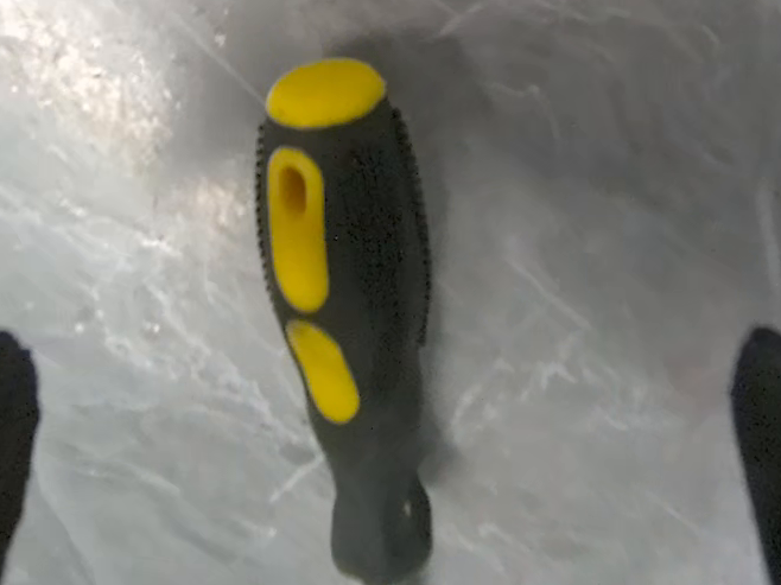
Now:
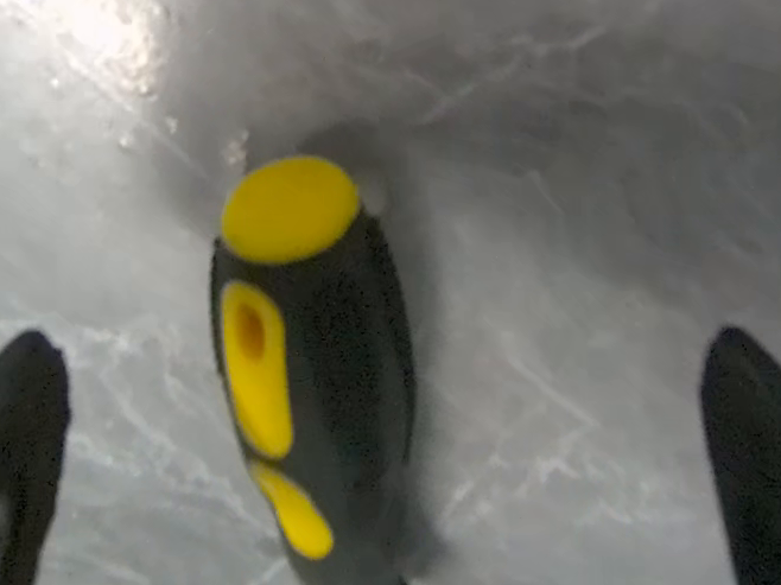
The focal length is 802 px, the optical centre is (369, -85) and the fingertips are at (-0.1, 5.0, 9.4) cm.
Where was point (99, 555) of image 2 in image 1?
[135, 461]
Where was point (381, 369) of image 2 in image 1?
[406, 236]
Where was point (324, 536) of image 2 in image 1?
[351, 398]
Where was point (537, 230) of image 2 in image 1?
[536, 140]
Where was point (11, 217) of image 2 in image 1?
[74, 124]
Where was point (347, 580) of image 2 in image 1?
[369, 448]
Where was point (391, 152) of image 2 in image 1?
[408, 64]
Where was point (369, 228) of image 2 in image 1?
[393, 114]
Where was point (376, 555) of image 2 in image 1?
[397, 424]
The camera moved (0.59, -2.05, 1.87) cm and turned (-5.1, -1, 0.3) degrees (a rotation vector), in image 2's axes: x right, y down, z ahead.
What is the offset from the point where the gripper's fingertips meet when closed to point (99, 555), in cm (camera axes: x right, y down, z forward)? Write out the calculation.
Same point in image 1: (135, 461)
Lens distortion: small
With the camera's turn undone = (135, 461) rotated by (5.1, 1, -0.3) degrees = (165, 361)
Shift in y = 361 - 555 = -194 px
Pixels from centre = 361 - (-85) = 446 px
Depth = (focal length * move down - pixels from centre * move ahead) / shift = (802 * (-2.05) - 446 * 1.87) / (-194) = (-1644.1 - 834.02) / (-194) = -2478.12 / (-194) = 12.8 cm
Right of the camera: about -4.3 cm
Down from the camera: about 9.7 cm
From the fingertips = (right, down, depth) - fingertips = (-4.3, 9.7, 12.8) - (-0.1, 5.0, 9.4) = (-4.2, 4.7, 3.4) cm
Would closing now pinch that exact spot? no
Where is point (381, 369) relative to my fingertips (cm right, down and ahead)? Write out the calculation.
Same point in image 1: (406, 236)
Lens distortion: small
With the camera's turn undone = (406, 236) rotated by (5.1, 1, -0.3) degrees = (420, 156)
Shift in y = 156 - 369 = -213 px
Pixels from centre = 156 - (-85) = 241 px
Depth = (focal length * move down - pixels from centre * move ahead) / shift = (802 * (-2.05) - 241 * 1.87) / (-213) = (-1644.1 - 450.67) / (-213) = -2094.77 / (-213) = 9.8 cm
Right of the camera: about 0.1 cm
Down from the camera: about 5.2 cm
From the fingertips = (right, down, depth) - fingertips = (0.1, 5.2, 9.8) - (-0.1, 5.0, 9.4) = (0.2, 0.2, 0.4) cm
Would closing now pinch that exact spot? yes
